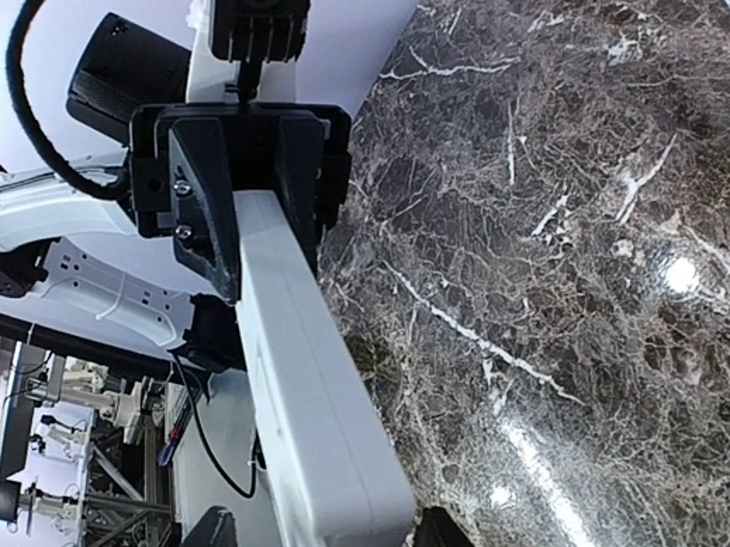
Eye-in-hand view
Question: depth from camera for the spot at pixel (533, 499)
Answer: 27 centimetres.

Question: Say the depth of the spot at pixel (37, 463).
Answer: 295 centimetres.

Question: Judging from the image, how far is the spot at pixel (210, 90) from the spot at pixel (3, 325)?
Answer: 78 centimetres.

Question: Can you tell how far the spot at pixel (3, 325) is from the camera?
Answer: 69 centimetres.

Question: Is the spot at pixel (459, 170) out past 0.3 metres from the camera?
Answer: Yes.

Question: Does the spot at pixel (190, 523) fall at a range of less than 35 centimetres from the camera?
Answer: No.

